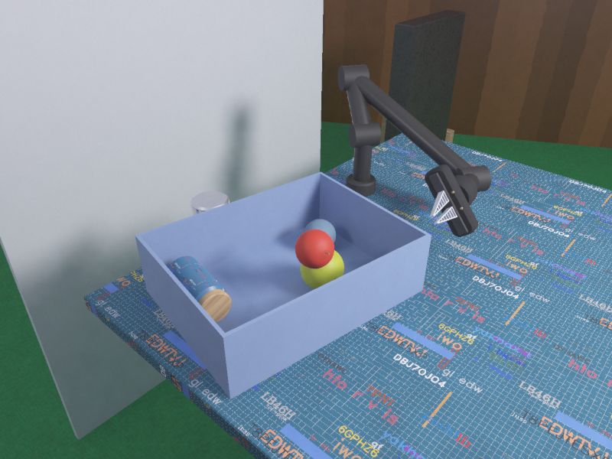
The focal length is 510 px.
### Judging by depth only, is point column 155, row 11 nearer to the viewer than the jar at column 202, row 286?
no

### I'd like the distance from the camera to point column 238, row 346. Answer in m.
0.7

### Is the camera closer to point column 310, row 188 than to point column 161, row 397?
yes

### is point column 34, row 341 nearer to camera compared to point column 134, row 240
no

### the depth at point column 274, row 30? Answer in m.
1.5

### Say how far point column 310, row 188 is from the jar at column 202, row 286. Answer in m.
0.3

